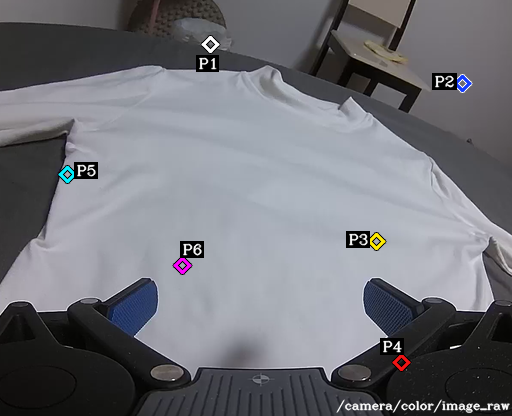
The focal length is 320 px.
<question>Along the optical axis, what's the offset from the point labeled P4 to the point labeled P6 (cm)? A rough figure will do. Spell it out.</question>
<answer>fifteen centimetres</answer>
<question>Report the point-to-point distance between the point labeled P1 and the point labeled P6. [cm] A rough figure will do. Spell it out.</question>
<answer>one hundred fourteen centimetres</answer>
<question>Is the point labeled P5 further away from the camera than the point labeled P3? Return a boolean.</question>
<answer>false</answer>
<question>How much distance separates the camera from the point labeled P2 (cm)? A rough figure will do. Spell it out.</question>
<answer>one hundred sixty-four centimetres</answer>
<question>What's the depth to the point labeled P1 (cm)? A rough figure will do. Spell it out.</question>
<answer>one hundred thirteen centimetres</answer>
